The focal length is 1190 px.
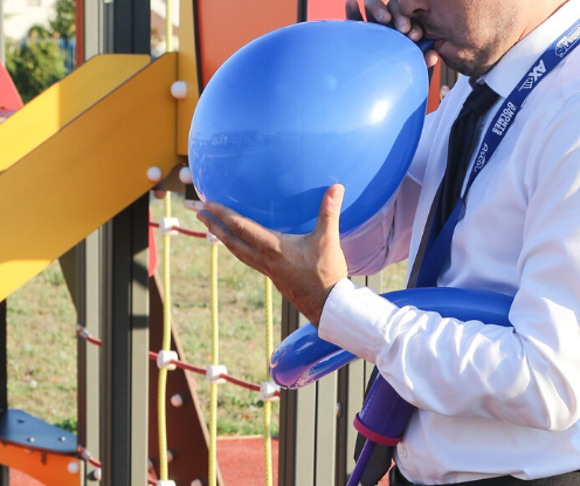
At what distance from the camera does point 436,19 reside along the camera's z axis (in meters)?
1.89

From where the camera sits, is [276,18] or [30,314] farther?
[30,314]

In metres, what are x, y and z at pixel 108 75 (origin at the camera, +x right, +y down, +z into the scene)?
(-0.68, -0.62, 4.44)

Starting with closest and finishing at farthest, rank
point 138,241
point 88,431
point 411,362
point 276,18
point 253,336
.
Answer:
1. point 411,362
2. point 276,18
3. point 138,241
4. point 88,431
5. point 253,336

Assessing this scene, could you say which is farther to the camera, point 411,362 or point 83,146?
point 83,146

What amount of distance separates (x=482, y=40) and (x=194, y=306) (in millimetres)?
12567

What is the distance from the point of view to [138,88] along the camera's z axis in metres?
3.83

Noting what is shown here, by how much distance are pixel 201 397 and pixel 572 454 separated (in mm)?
8382

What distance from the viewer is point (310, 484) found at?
3598 millimetres

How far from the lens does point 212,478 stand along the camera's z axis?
219 inches

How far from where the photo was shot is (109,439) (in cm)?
422

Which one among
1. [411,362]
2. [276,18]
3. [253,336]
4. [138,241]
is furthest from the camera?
[253,336]

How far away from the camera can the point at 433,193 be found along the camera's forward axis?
80.7 inches

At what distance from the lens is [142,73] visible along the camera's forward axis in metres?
3.83

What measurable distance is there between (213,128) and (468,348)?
0.54 metres

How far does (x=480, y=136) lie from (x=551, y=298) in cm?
39

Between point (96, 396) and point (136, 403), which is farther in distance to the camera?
point (96, 396)

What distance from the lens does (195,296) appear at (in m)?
14.9

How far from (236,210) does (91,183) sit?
204 cm

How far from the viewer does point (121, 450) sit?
4.23 m

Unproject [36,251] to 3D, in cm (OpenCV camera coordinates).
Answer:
(-80, 3, 372)

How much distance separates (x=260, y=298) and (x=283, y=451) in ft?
36.4

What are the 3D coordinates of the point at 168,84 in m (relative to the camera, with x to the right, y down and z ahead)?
(-0.40, -0.52, 3.90)
